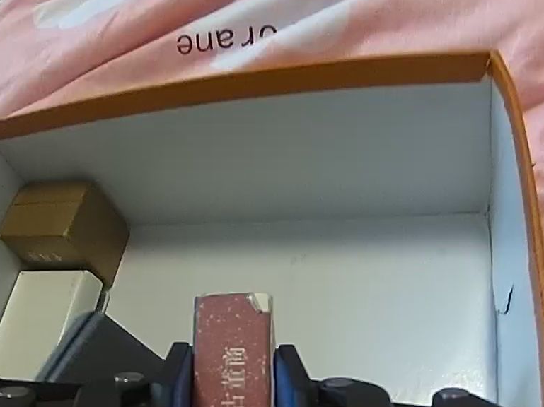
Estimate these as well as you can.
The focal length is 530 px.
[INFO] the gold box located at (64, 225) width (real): 8.1 centimetres
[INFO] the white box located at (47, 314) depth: 30.0 centimetres
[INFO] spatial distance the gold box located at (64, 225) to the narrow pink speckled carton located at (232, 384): 20.7 centimetres
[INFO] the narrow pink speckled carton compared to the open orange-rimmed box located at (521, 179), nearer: the narrow pink speckled carton
